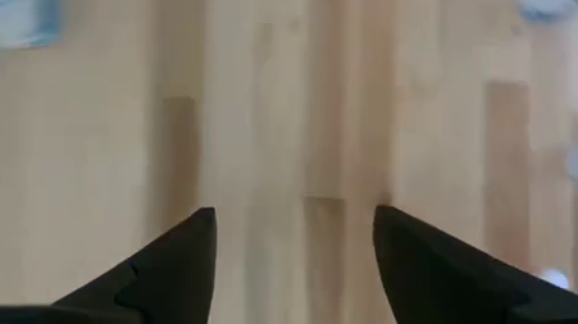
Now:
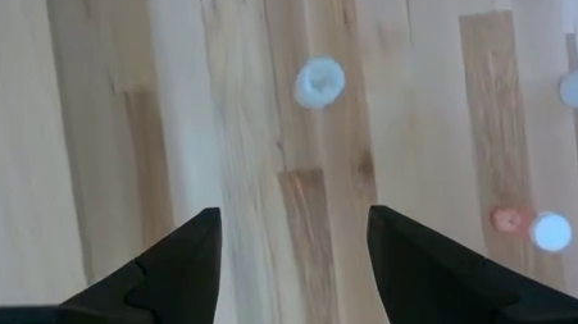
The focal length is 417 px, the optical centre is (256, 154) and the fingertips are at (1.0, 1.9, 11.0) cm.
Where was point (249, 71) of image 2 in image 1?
[290, 99]
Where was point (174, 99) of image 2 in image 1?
[216, 113]
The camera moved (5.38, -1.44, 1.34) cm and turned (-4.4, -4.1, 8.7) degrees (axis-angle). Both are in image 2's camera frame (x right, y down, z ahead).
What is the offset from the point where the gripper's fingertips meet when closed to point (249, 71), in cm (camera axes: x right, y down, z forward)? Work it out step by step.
Same point in image 1: (290, 99)
Lens distortion: small
With the camera's turn undone = (290, 99) rotated by (4.4, 4.1, -8.7) degrees = (309, 59)
Disparity in x = 309 - 249 = 60 px
Pixels from centre = 309 - 256 = 53 px
Depth = (focal length * move right - pixels from centre * move ahead) / disparity = (417 * 5.38 - 53 * 1.34) / 60 = (2243.46 - 71.02) / 60 = 2172.44 / 60 = 36.2 cm
Right of the camera = (x - centre x) * depth / focal length = (249 - 256) * 36.2 / 417 = -0.6 cm
Down from the camera = (y - centre y) * depth / focal length = (71 - 154) * 36.2 / 417 = -7.2 cm
Offset = (right, down, depth) - fingertips = (-0.6, -7.2, 36.2) - (1.0, 1.9, 11.0) = (-1.6, -9.1, 25.2) cm
Between the fingers? no
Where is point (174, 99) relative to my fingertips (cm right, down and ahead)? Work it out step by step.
Same point in image 1: (216, 113)
Lens distortion: small
With the camera's turn undone = (216, 113) rotated by (4.4, 4.1, -8.7) degrees = (237, 85)
Disparity in x = 237 - 174 = 63 px
Pixels from centre = 237 - 256 = -19 px
Depth = (focal length * move right - pixels from centre * move ahead) / disparity = (417 * 5.38 - (-19) * 1.34) / 63 = (2243.46 - (-25.46)) / 63 = 2268.92 / 63 = 36.0 cm
Right of the camera = (x - centre x) * depth / focal length = (174 - 256) * 36.0 / 417 = -7.1 cm
Down from the camera = (y - centre y) * depth / focal length = (99 - 154) * 36.0 / 417 = -4.7 cm
Offset = (right, down, depth) - fingertips = (-7.1, -4.7, 36.0) - (1.0, 1.9, 11.0) = (-8.1, -6.6, 25.0) cm
Between the fingers? no
